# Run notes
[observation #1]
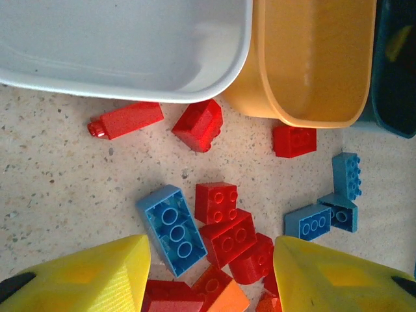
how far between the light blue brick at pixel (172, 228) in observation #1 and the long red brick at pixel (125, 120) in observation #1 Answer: 86mm.
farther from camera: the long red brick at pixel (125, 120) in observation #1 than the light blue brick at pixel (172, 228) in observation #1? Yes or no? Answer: No.
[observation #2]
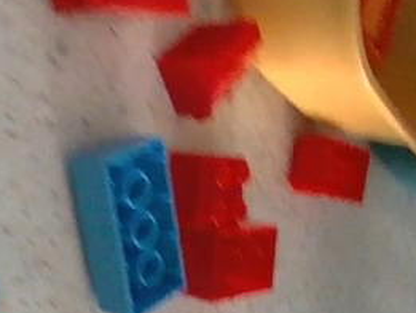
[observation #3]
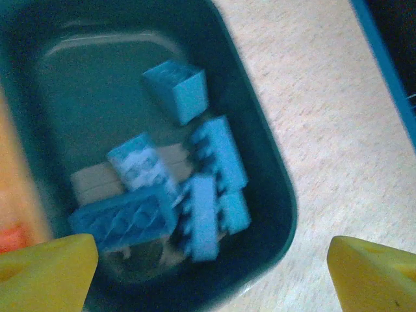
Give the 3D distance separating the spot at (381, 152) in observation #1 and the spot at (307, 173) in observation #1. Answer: 215mm.
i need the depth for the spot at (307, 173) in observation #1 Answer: 317mm.
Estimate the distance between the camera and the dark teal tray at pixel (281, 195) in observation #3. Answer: 204mm.
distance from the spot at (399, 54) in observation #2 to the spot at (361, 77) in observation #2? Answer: 140mm.
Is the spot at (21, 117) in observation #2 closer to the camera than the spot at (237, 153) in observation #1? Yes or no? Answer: Yes.
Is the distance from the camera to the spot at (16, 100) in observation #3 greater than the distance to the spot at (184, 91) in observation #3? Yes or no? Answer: No.
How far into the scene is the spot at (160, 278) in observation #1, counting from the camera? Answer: 212mm.
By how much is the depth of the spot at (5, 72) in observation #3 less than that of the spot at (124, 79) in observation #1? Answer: 37mm.
